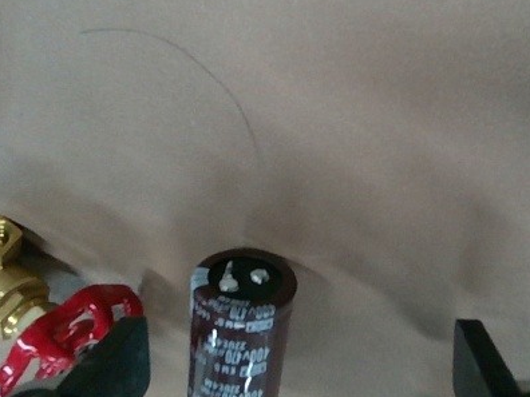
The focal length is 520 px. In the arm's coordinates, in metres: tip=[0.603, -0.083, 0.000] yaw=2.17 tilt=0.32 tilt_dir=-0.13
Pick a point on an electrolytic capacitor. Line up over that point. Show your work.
Electrolytic capacitor: at (241, 354)
Where the gripper would land: (306, 334)
Gap right in the image ≈ -0.010 m
Gap up in the image ≈ 0.013 m (measured in the arm's xy plane; from this camera angle, the point appears below the landing spot)
Image right, in the arm's axes = (cos(yaw), sin(yaw)) = (cos(2.17), sin(2.17)) = (-0.564, 0.826)
Image up, in the arm's axes = (-sin(yaw), cos(yaw)) = (-0.826, -0.564)
Move = gap right · image right + gap up · image up = -0.010 · (-0.564, 0.826) + 0.013 · (-0.826, -0.564) = (-0.005, -0.016) m
New position = tip + move = (0.603, -0.083) + (-0.005, -0.016) = (0.598, -0.099) m
Distance to move = √((-0.005)² + (-0.016)²) = 0.017 m
Lined up to begin with (within 0.02 m)? 0.017 < 0.02, so yes
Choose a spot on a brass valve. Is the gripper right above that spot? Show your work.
Brass valve: at (16, 313)
Where the gripper would land: (306, 334)
Gap right in the image ≈ -0.090 m
Gap up in the image ≈ 0.010 m
Image right, in the arm's axes = (cos(yaw), sin(yaw)) = (cos(2.17), sin(2.17)) = (-0.564, 0.826)
Image up, in the arm's axes = (-sin(yaw), cos(yaw)) = (-0.826, -0.564)
Move = gap right · image right + gap up · image up = -0.090 · (-0.564, 0.826) + 0.010 · (-0.826, -0.564) = (0.042, -0.080) m
New position = tip + move = (0.603, -0.083) + (0.042, -0.080) = (0.645, -0.163) m
Distance to move = √(0.042² + (-0.080)²) = 0.090 m
Lined up (within 0.02 m)? 0.090 ≥ 0.02, so no
